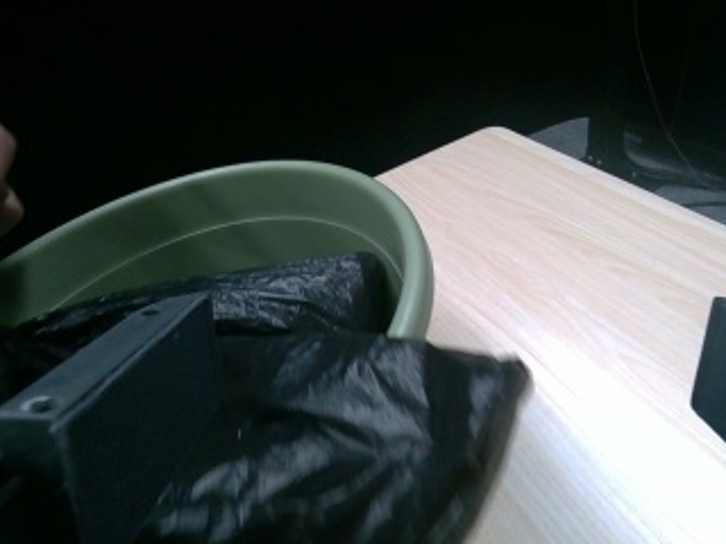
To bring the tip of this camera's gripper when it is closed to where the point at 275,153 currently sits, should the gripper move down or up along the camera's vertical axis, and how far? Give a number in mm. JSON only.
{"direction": "up", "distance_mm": 296}

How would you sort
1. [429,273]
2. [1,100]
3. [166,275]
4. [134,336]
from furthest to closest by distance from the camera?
[1,100]
[166,275]
[429,273]
[134,336]

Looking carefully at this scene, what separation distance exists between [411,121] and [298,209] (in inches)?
44.49

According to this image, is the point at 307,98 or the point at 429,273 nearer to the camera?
the point at 429,273

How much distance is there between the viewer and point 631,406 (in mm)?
314

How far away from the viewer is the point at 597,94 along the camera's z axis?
1.451 m

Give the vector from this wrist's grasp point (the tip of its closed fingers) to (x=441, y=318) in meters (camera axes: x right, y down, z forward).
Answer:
(0.049, 0.033, 0.308)

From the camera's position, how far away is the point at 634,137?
5.030ft

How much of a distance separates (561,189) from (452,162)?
153 mm

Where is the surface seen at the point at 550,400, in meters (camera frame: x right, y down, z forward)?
(0.131, 0.090, 0.334)

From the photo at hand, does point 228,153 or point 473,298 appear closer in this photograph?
point 473,298

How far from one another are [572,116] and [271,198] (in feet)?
5.083

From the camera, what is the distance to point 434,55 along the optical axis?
1.254 m

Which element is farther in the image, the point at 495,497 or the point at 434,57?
the point at 434,57

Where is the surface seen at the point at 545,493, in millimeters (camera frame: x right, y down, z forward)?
(111, 134, 289)

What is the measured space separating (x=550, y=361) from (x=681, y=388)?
88 mm

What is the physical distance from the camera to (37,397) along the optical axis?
57 millimetres

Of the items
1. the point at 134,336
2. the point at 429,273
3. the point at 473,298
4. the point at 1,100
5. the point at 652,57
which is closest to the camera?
the point at 134,336

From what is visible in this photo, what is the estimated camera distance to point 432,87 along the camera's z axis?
1296mm

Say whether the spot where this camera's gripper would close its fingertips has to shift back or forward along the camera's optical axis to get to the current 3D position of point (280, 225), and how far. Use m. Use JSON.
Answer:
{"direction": "forward", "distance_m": 0.166}

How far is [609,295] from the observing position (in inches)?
15.37

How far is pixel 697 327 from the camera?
346 mm

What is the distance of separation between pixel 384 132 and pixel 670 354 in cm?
107.4

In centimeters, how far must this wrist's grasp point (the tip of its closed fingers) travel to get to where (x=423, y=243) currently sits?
7.5

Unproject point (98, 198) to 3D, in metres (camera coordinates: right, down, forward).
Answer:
(-0.570, -0.160, 1.119)

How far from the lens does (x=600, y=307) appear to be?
0.385 m
